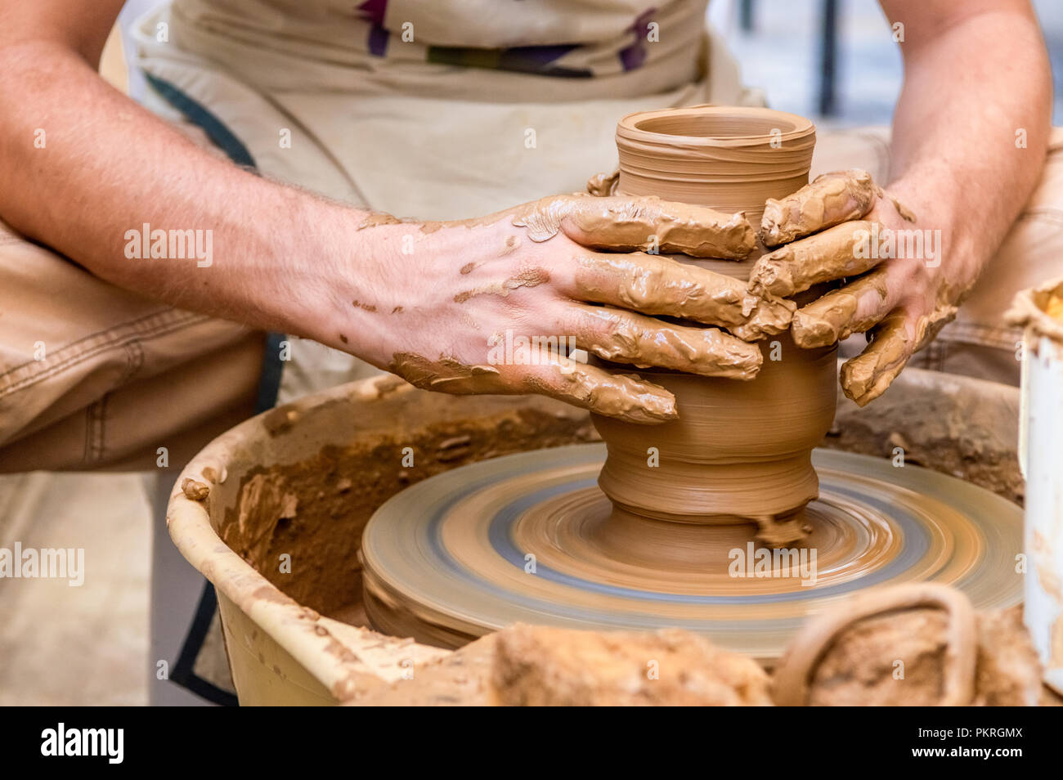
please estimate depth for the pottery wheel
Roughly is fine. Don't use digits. eighty-six centimetres
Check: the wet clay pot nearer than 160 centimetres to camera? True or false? true
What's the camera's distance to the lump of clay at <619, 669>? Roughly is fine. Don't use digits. sixty-five centimetres
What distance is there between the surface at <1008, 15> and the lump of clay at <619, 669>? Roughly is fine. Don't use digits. sixty-one centimetres
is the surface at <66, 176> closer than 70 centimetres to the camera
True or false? false
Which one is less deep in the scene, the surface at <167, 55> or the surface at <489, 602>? the surface at <489, 602>
